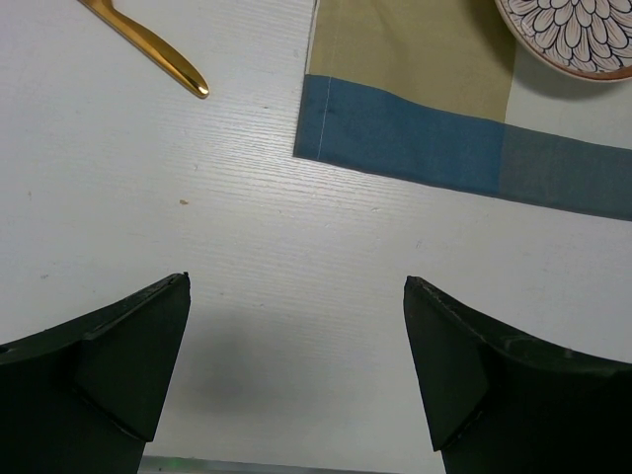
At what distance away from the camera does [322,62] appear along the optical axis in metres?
0.317

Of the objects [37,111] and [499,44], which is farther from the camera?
[499,44]

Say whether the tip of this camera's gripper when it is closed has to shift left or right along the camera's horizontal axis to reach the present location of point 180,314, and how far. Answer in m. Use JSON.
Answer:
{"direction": "left", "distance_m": 0.041}

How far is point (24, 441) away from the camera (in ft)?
0.222

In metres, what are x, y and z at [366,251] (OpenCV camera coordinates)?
(0.050, 0.009, 0.330)

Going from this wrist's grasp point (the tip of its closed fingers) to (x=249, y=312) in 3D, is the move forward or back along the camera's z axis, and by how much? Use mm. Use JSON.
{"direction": "forward", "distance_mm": 169}

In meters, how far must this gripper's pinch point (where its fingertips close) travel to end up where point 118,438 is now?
0.075

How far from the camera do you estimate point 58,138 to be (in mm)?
296

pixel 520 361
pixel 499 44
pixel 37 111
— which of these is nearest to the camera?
pixel 520 361

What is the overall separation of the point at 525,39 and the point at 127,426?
37.6 centimetres

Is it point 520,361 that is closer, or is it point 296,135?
point 520,361

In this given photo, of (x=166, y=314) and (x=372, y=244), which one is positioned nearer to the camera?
(x=166, y=314)

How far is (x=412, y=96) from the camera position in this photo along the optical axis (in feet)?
1.075

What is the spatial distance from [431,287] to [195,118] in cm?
25.2

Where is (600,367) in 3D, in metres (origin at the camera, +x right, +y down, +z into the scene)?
(0.046, 0.020, 0.060)

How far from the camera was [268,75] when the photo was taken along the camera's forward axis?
315 millimetres

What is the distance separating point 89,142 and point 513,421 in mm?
329

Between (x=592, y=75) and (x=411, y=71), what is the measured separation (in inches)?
5.92

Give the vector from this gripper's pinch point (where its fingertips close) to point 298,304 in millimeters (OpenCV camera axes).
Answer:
(-3, 36, 174)

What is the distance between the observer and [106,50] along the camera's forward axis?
0.299m

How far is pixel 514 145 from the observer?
1.121 ft

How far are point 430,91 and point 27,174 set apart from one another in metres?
0.331

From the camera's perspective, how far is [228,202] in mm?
314

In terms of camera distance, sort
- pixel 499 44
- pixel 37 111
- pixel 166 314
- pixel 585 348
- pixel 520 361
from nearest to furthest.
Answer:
pixel 520 361 → pixel 166 314 → pixel 37 111 → pixel 499 44 → pixel 585 348

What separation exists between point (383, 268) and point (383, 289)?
0.74 inches

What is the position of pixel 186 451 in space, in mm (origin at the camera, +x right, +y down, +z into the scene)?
(-101, 173, 316)

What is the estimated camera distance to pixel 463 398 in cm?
9.1
